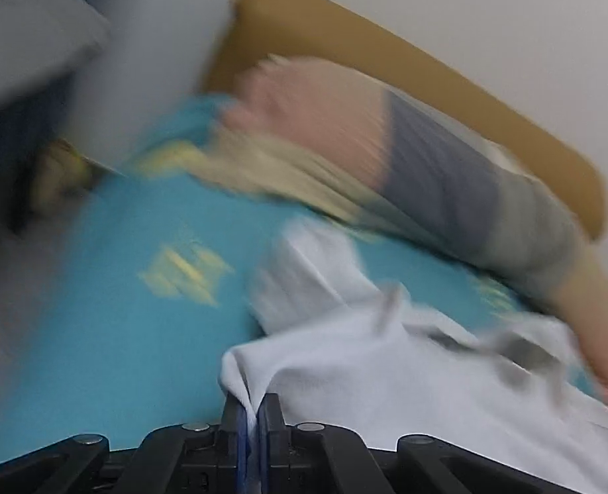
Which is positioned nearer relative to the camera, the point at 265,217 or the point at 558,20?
the point at 265,217

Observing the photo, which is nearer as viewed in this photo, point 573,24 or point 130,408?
point 130,408

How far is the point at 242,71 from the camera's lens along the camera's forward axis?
0.681 m

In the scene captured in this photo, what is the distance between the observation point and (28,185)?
2.464ft

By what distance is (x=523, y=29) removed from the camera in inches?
29.98

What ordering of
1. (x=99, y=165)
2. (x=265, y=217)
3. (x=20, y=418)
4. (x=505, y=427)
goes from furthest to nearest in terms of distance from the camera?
(x=99, y=165) → (x=265, y=217) → (x=505, y=427) → (x=20, y=418)

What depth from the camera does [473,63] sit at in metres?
0.802

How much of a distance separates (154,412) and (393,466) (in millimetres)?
158

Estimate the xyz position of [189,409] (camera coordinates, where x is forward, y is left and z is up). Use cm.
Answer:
(23.0, 5.6, -8.1)

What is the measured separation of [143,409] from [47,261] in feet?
2.298

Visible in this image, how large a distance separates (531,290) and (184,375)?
470mm

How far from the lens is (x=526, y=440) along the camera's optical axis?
0.286 m

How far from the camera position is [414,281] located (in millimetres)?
428

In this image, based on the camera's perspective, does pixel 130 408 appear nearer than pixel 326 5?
Yes

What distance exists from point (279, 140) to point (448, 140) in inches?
7.26

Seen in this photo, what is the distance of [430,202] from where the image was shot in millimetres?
479

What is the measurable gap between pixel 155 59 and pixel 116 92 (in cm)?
10.3

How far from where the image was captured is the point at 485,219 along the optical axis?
1.646ft

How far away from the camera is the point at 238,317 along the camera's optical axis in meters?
0.298

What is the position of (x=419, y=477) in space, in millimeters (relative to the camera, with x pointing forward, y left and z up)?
(82, -22, -42)

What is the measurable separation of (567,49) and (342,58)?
0.461 m

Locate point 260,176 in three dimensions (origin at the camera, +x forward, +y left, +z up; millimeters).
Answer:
(418, 37, 61)

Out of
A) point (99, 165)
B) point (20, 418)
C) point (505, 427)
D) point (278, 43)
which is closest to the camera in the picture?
point (20, 418)
